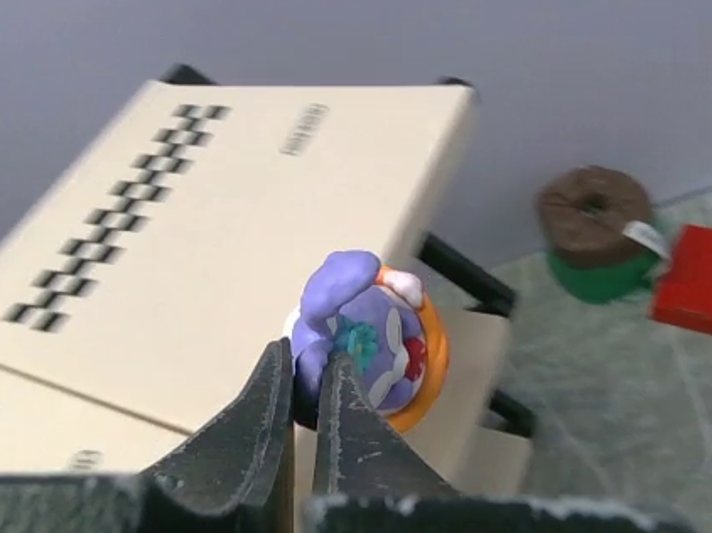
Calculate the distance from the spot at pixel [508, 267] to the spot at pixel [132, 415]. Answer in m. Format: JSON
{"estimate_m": 0.624}
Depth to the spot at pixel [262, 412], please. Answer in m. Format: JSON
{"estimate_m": 0.102}
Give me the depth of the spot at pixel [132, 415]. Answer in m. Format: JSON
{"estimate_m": 0.283}
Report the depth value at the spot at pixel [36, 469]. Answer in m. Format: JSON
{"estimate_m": 0.278}
